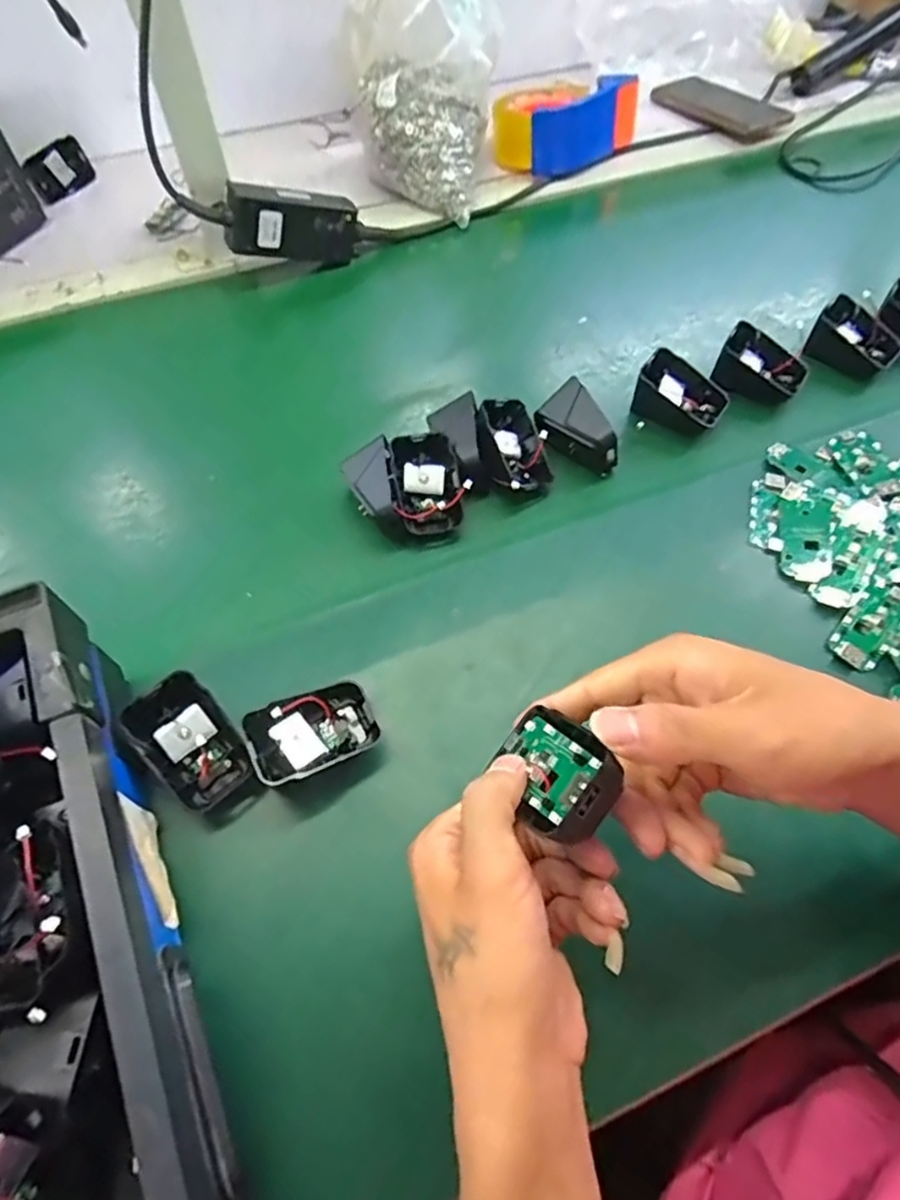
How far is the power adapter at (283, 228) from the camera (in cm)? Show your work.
Opposite edges: (228, 218), (358, 235)
Real size ≈ 11.9 cm
Apparent size = √((358 − 228)² + (235 − 218)²) = 131 px
Focal length ≈ 650 px
Distance = focal length × real size ÷ apparent size = 650 × 11.9 ÷ 131 = 59.0 cm
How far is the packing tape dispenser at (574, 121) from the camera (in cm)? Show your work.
Opposite edges: (493, 139), (635, 119)
Real size ≈ 15.9 cm
Apparent size = √((635 − 493)² + (139 − 119)²) = 143 px
Distance = focal length × real size ÷ apparent size = 650 × 15.9 ÷ 143 = 72.3 cm
